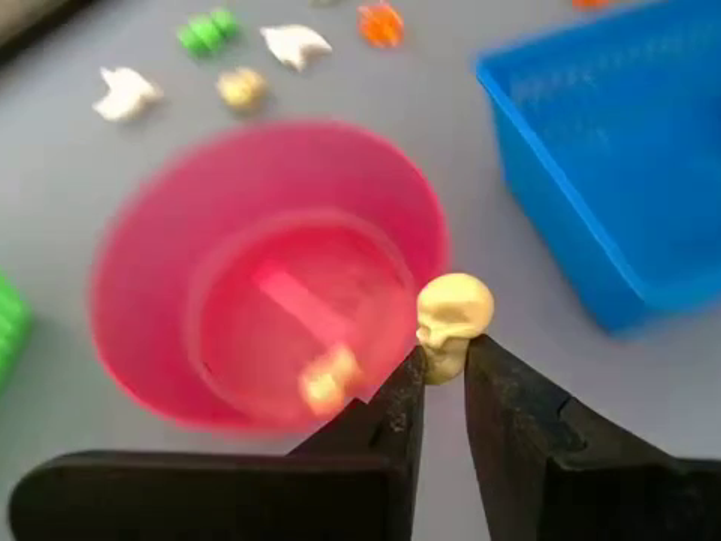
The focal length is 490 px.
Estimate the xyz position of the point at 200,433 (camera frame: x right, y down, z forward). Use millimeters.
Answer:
(-58, 60, 180)

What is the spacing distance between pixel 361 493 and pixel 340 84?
0.261m

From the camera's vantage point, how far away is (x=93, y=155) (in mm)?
266

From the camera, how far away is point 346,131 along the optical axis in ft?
0.604

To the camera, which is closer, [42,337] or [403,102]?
[42,337]

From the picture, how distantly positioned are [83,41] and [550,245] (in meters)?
0.321

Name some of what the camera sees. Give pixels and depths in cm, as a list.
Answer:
- tiny cream skull trinket [454,319]: 10.0 cm

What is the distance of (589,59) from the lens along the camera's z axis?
0.187 m

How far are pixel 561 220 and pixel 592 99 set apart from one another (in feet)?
0.251

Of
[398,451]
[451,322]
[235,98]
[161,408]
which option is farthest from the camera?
[235,98]

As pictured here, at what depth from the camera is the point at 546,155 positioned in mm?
150

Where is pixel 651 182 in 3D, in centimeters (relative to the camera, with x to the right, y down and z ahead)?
(12.6, -3.8, 20.4)

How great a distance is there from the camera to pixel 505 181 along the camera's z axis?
0.215 metres

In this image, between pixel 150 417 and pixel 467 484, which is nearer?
pixel 467 484

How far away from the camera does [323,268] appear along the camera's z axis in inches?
8.04

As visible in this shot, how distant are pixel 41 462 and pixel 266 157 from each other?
0.466ft

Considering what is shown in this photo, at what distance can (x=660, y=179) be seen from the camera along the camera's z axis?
0.669 feet

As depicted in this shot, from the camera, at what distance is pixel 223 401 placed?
6.86 inches
